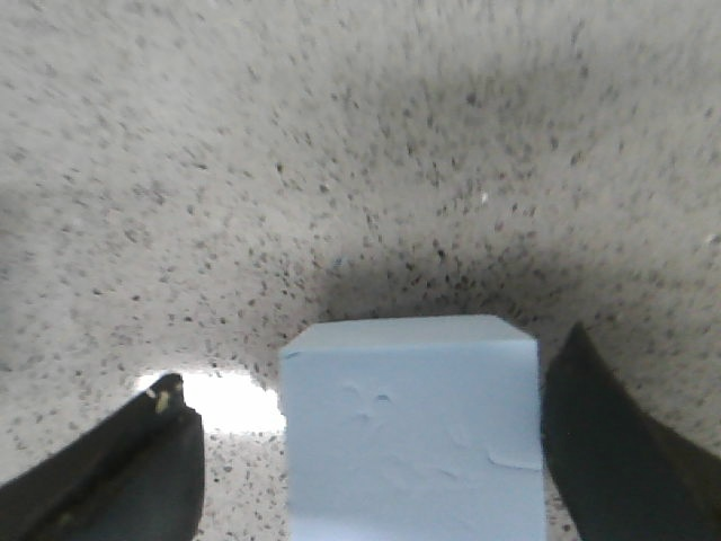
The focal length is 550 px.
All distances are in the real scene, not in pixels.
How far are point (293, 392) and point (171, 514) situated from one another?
3.5 centimetres

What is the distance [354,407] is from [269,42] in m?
0.127

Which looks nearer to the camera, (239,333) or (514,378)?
(514,378)

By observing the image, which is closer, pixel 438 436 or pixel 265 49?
pixel 438 436

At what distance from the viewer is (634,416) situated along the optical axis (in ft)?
0.291

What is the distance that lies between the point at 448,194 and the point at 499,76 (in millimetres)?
42

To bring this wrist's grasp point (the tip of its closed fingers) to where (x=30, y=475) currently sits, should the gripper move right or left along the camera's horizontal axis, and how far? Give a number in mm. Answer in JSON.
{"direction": "left", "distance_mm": 48}

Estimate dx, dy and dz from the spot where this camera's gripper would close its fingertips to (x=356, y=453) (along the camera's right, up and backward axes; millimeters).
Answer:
(-3, -12, -9)

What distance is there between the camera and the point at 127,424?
9.1cm

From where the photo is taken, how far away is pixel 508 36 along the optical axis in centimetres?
18.5

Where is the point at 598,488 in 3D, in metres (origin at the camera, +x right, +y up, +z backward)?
(0.040, -0.038, -0.092)

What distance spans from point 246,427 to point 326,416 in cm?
7.1

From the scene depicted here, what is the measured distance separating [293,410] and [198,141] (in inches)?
4.14

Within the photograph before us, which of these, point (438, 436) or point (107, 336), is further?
point (107, 336)

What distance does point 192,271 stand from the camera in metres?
0.189

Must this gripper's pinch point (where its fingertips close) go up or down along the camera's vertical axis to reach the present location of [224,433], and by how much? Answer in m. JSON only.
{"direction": "down", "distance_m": 0.027}

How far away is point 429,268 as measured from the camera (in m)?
0.185

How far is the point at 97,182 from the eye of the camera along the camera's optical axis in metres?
0.191

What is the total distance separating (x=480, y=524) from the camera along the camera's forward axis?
0.125m

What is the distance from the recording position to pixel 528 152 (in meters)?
0.184

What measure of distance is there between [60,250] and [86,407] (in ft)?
0.177

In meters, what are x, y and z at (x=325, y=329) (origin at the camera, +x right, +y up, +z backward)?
(-0.010, -0.021, -0.164)

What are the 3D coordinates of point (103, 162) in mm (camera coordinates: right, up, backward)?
(-87, 32, -191)

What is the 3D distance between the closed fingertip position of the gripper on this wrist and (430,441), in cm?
1.9

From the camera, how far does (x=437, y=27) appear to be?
186 mm
